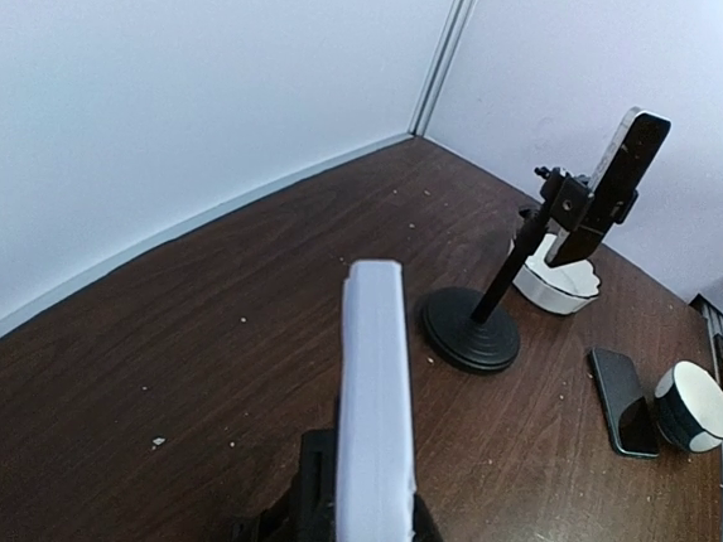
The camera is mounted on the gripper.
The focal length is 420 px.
What's the depth of the spot at (167, 139) in this frame?
A. 18.0 cm B. 8.3 cm C. 39.3 cm
C

How far is the spot at (256, 432) from where the picture was taken?
A. 13.7 cm B. 6.3 cm C. 29.6 cm
C

How far does the spot at (342, 456) lie from the point of view of this shot?
A. 6.4 cm B. 3.2 cm
A

Say which is nearer to the lens: the spot at (295, 141) or the spot at (86, 77).
A. the spot at (295, 141) B. the spot at (86, 77)
B

Does the spot at (564, 198) sit beyond the 50 cm mark from the camera?
A. Yes B. No
B

Is the spot at (419, 275) out past 100 cm from the camera?
A. Yes B. No
B

Distance between the spot at (419, 275) and the spot at (167, 139) please
A. 31.7 cm B. 59.9 cm
A

